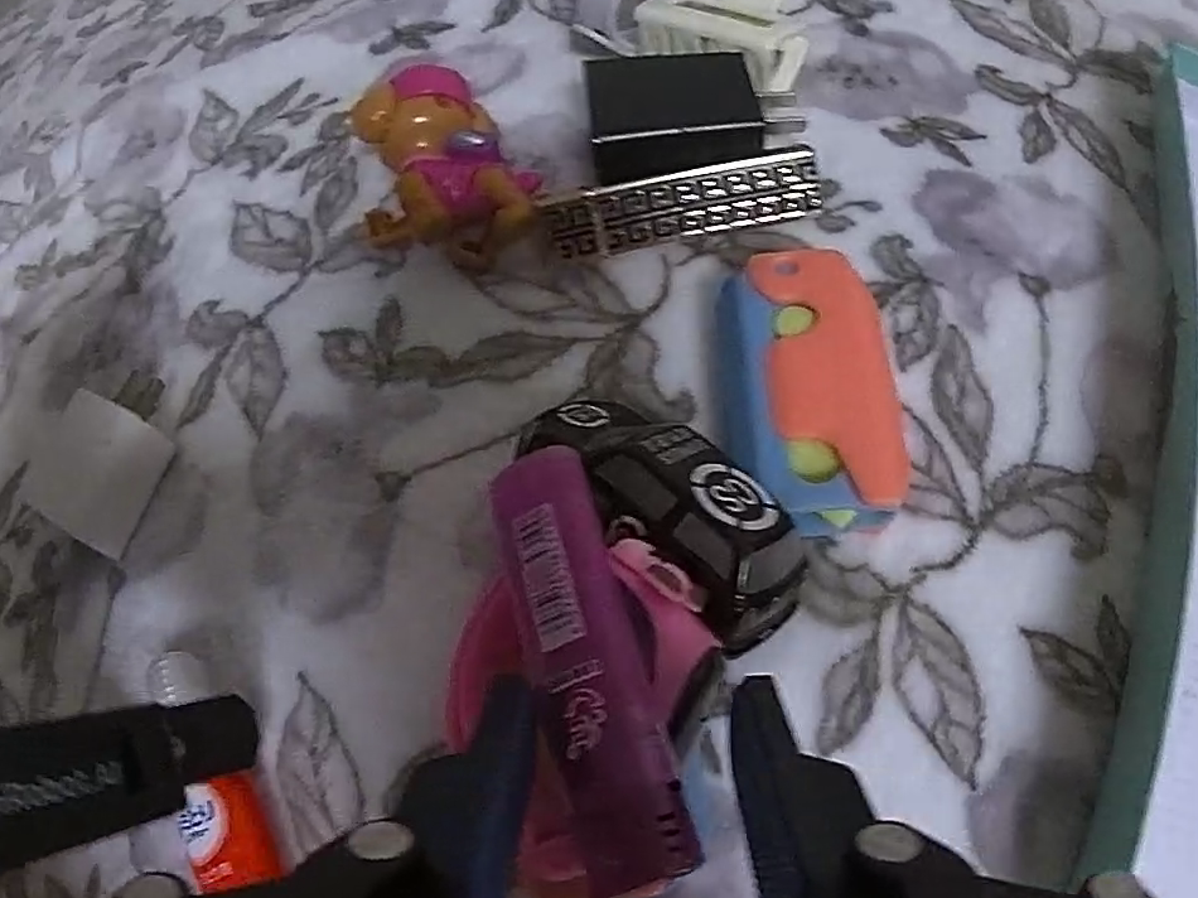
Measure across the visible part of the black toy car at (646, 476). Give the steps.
True span ≈ 7.1 cm
Edges: (568, 401), (791, 614)
Span in the image = √((791 − 568)² + (614 − 401)²) = 308 px
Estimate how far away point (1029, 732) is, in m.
0.155
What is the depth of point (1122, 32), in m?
0.234
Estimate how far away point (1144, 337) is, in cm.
18.6
